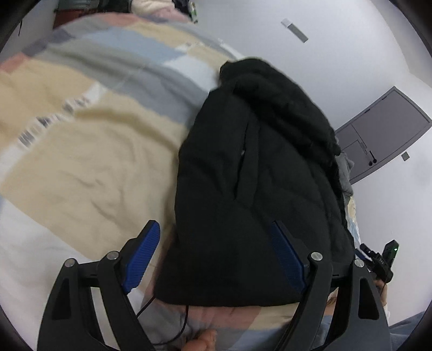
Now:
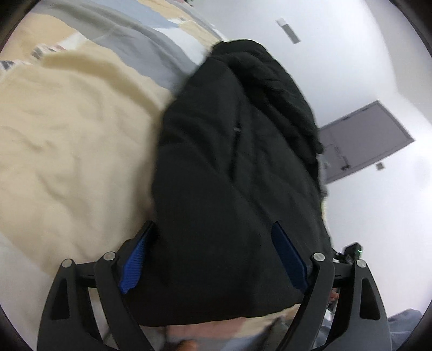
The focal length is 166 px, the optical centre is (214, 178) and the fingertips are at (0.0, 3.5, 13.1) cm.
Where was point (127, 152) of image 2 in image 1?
[157, 182]
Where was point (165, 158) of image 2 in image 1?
[181, 189]
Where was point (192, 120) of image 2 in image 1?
[201, 153]
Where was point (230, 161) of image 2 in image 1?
[235, 181]
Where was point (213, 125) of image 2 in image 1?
[218, 154]
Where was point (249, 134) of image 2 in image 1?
[254, 154]
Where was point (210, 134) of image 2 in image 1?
[215, 163]
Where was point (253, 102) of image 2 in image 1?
[262, 119]
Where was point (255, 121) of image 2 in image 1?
[260, 139]
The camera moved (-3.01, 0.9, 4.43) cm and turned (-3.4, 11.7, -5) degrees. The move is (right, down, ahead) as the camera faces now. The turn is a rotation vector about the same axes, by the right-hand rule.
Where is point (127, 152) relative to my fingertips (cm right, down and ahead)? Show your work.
Same point in image 1: (157, 182)
Lens distortion: too large to triangulate
Depth by eye ≈ 12.8 cm
Right of the camera ≈ -7.5 cm
Down from the camera ≈ -2.2 cm
Offset = (right, down, depth) - fingertips = (-7.5, -2.2, 12.8) - (0.0, 3.5, 13.1) = (-7.5, -5.7, -0.3) cm
Would closing now pinch that exact spot? no
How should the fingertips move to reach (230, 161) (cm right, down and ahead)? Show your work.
Same point in image 1: (235, 181)
Lens distortion: small
Without the rotation = (235, 181) rotated by (3.4, -11.7, 5) degrees = (201, 171)
Disparity in x = 201 - 230 = -29 px
Pixels from centre = 201 - 214 = -13 px
Depth = (focal length × move right - pixels from centre × move ahead) / disparity = (166 × (-3.01) - (-13) × 4.43) / (-29) = (-499.66 - (-57.59)) / (-29) = -442.07 / (-29) = 15.2 cm
Right of the camera = (x - centre x) × depth / focal length = (230 - 214) × 15.2 / 166 = 1.5 cm
Down from the camera = (y - centre y) × depth / focal length = (161 - 178) × 15.2 / 166 = -1.6 cm
Offset = (right, down, depth) - fingertips = (1.5, -1.6, 15.2) - (0.0, 3.5, 13.1) = (1.5, -5.1, 2.1) cm
Would closing now pinch that exact spot? no
